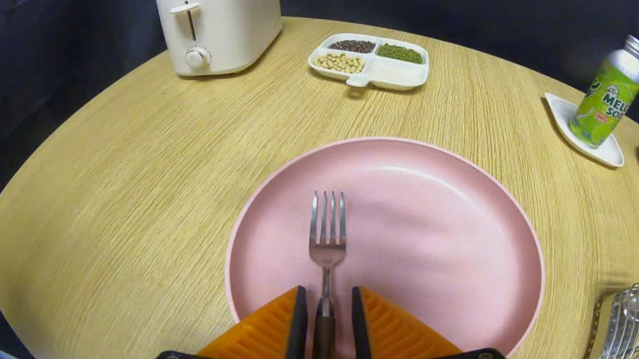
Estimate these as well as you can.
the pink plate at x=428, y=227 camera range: 18.9 centimeters
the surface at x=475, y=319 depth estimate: 13.9 centimeters
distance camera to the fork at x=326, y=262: 17.1 centimeters
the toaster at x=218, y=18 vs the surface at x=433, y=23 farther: the surface at x=433, y=23
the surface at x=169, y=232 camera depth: 19.9 centimeters
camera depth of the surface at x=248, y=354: 8.1 centimeters
